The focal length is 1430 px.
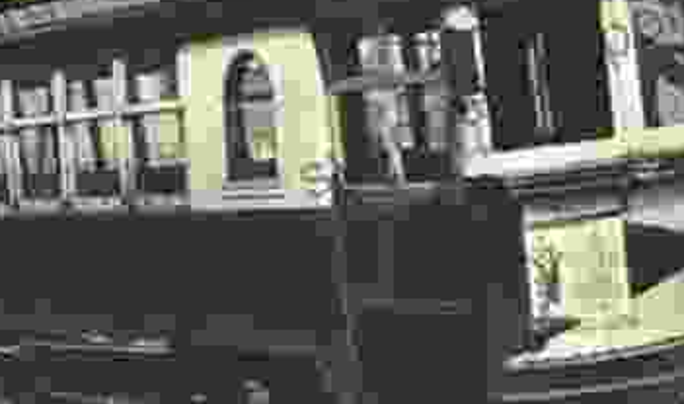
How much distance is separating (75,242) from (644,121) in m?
3.35

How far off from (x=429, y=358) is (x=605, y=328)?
32.1 inches

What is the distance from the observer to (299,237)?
23.3 ft

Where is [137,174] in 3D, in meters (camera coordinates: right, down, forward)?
(-1.12, -0.15, 7.78)

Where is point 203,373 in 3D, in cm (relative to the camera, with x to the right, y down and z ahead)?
(-74, 91, 762)

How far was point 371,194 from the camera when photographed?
689 cm

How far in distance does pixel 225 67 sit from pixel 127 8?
0.85 meters

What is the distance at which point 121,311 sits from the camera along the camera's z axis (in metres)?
8.03

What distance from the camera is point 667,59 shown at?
708cm

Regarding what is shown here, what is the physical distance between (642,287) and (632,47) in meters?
1.13

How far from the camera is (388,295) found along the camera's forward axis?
6819 mm

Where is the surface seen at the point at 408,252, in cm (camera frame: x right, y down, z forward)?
(31, 24, 674)

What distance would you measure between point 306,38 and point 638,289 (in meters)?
1.95

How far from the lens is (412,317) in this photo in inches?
267

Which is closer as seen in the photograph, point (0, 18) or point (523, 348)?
point (523, 348)

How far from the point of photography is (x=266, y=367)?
289 inches

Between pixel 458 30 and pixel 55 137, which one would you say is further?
pixel 55 137

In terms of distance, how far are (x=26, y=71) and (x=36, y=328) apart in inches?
61.8

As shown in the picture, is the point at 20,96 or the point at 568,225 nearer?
the point at 568,225

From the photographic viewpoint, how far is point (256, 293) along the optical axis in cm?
733

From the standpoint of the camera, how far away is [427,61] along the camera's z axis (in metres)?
6.68
